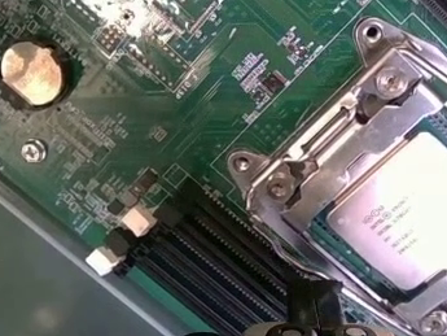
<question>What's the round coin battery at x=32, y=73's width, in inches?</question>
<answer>Looks like 0.8 inches.</answer>
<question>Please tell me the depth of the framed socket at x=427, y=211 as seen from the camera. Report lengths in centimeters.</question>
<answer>15.3 centimeters, roughly.</answer>
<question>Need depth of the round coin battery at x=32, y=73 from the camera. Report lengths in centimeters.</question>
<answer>Looks like 15.6 centimeters.</answer>
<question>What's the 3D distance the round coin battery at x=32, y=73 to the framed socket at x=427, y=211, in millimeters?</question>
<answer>Close to 128 millimeters.</answer>
